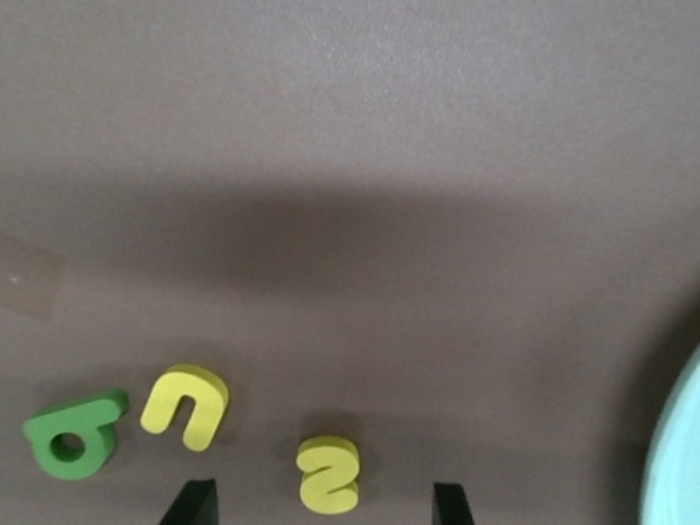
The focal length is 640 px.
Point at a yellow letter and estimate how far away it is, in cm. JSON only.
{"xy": [180, 382], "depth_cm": 20.2}
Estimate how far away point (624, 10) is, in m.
0.182
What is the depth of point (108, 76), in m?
0.186
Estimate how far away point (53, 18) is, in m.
0.183
